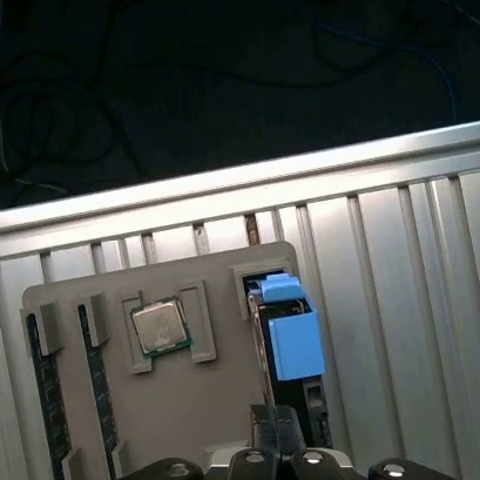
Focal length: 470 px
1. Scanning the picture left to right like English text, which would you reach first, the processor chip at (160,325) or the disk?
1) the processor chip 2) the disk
1
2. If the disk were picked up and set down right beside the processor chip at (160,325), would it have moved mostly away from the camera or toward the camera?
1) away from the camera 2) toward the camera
1
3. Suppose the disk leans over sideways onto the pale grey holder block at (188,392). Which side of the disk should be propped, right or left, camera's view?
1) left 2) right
1
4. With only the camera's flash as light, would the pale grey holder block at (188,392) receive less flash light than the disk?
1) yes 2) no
1
